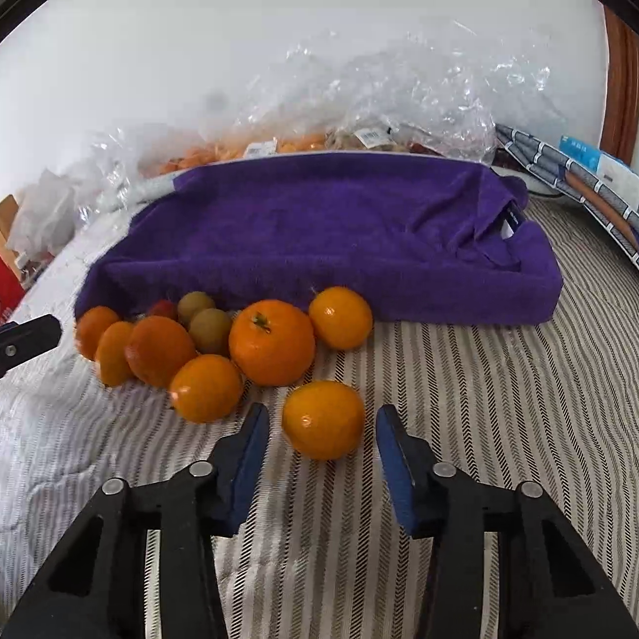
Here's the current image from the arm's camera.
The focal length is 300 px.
Looking at the picture, what's the actual width of the smooth yellow-orange fruit near (323,416) (centimeters)? Return JSON.
=> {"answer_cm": 3.2}
How far off is the smooth yellow-orange fruit near (323,416) from whoever took this picture (centimeters)? Return JSON.
=> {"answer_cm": 10.8}
Camera-to-purple towel range (centimeters)? Return JSON.
=> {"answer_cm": 21.7}
